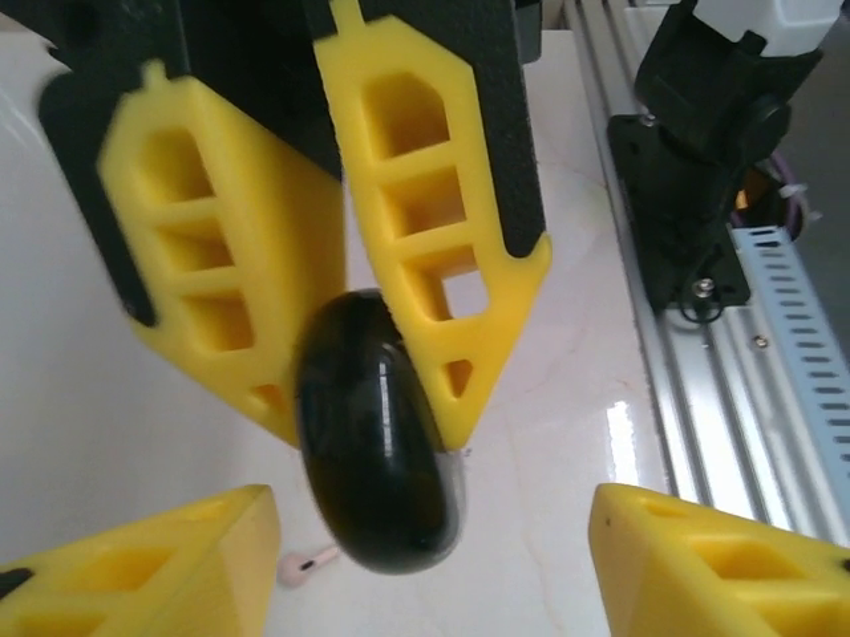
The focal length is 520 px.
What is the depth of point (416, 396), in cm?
8.1
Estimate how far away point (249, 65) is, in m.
0.082
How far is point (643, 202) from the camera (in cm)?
40.0
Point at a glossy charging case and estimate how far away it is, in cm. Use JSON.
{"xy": [377, 451], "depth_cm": 7.5}
